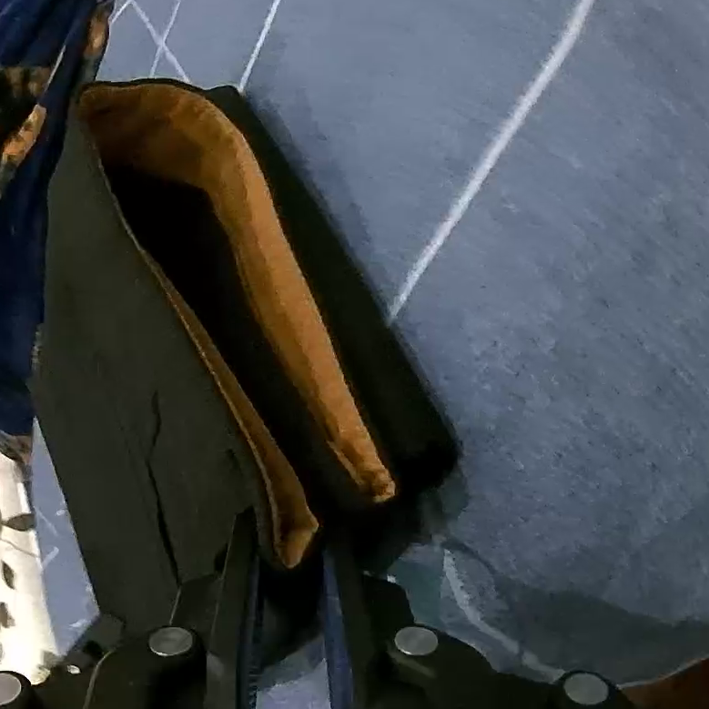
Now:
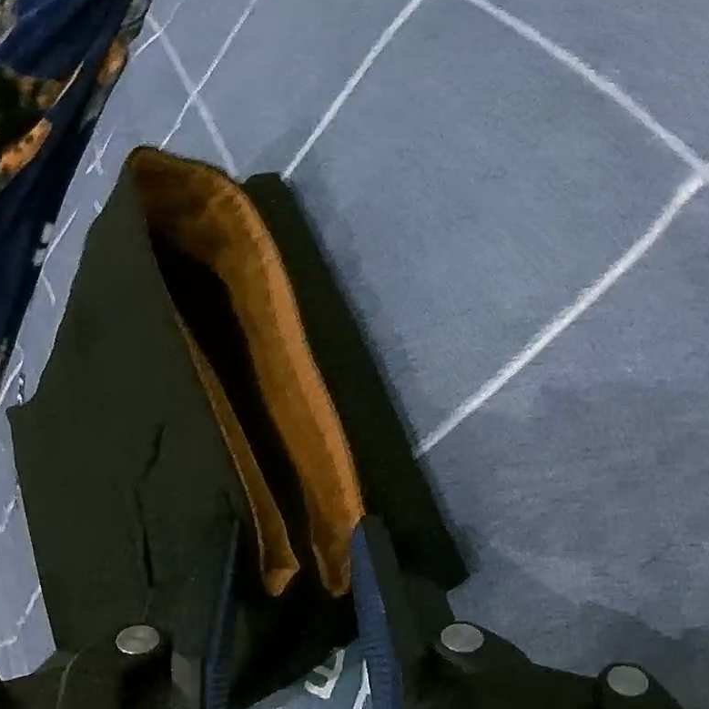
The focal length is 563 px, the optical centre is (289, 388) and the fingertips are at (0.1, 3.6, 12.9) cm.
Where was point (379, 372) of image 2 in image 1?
[342, 247]
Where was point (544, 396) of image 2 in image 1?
[498, 223]
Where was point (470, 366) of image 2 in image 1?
[421, 214]
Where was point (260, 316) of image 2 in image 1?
[239, 212]
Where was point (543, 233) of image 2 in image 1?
[468, 54]
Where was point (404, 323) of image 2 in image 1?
[356, 190]
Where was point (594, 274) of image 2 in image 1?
[525, 78]
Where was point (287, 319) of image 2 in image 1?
[261, 209]
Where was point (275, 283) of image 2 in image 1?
[249, 175]
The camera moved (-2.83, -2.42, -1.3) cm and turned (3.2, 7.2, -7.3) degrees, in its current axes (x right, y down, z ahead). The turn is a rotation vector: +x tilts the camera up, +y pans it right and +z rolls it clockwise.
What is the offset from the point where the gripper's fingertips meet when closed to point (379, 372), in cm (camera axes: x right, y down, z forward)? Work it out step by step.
In image 1: (342, 247)
Lens distortion: small
Without the rotation = (342, 247) rotated by (-3.2, -7.2, 7.3) degrees = (286, 284)
Shift in x = 286 - 379 = -93 px
Pixels from centre = 286 - 289 = -3 px
Depth = (focal length * move right - pixels from centre * move ahead) / shift = (563 * (-2.83) - (-3) * (-1.3)) / (-93) = (-1593.29 - 3.9) / (-93) = -1597.19 / (-93) = 17.2 cm
Right of the camera = (x - centre x) * depth / focal length = (379 - 289) * 17.2 / 563 = 2.7 cm
Down from the camera = (y - centre y) * depth / focal length = (372 - 388) * 17.2 / 563 = -0.5 cm
Offset = (right, down, depth) - fingertips = (2.7, -0.5, 17.2) - (0.1, 3.6, 12.9) = (2.6, -4.1, 4.3) cm
Would the fingertips close on that exact spot? no
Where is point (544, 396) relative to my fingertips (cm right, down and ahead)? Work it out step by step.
In image 1: (498, 223)
Lens distortion: too large to triangulate
Depth: about 12.2 cm
Right of the camera: about 6.0 cm
Down from the camera: about 0.2 cm
Offset = (right, down, depth) - fingertips = (6.0, 0.2, 12.2) - (0.1, 3.6, 12.9) = (5.9, -3.4, -0.7) cm
Would the fingertips close on that exact spot? no
